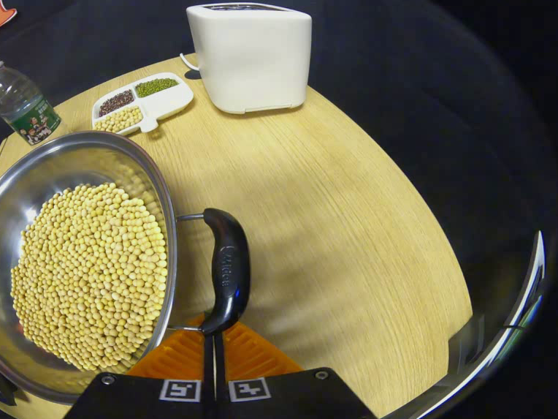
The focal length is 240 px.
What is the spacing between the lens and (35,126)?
0.468ft

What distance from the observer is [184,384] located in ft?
0.17

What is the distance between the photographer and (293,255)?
18.6 centimetres

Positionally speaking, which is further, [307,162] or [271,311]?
[307,162]

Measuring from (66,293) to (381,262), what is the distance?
0.28m

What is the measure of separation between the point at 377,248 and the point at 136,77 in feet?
1.73

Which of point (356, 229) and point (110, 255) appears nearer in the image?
point (110, 255)

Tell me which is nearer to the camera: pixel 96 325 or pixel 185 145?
pixel 96 325

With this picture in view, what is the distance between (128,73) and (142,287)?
1.726 feet

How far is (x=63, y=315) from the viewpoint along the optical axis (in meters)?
0.12

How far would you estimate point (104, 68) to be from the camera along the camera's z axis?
34.9 centimetres

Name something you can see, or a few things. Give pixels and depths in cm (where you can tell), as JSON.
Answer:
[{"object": "white toaster", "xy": [249, 57], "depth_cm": 19.1}, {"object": "divided dish", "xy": [139, 101], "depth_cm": 26.3}, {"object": "water bottle", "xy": [19, 103]}, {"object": "steel pot", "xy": [81, 262], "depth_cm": 14.8}, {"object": "wooden worktop", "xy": [322, 240], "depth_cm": 19.6}]

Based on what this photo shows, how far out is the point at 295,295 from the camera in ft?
0.55

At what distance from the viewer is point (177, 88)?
0.28 m

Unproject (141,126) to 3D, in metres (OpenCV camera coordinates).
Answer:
(-0.158, -0.118, 0.230)

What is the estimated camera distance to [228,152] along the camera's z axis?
237mm

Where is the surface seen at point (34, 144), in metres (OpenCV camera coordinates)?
(-0.287, -0.101, 0.157)

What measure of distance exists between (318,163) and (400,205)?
102 mm
